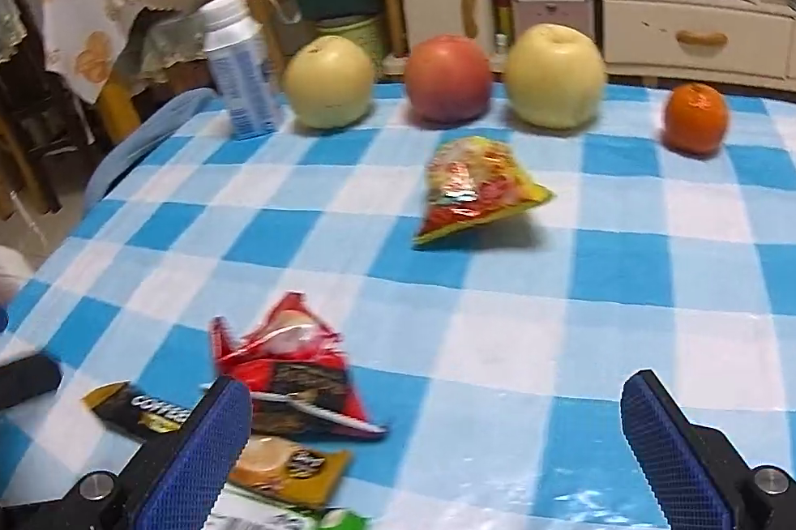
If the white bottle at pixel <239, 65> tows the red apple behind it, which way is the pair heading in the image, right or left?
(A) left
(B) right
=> (A) left
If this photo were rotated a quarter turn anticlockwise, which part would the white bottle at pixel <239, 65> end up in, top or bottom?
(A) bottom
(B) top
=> (A) bottom
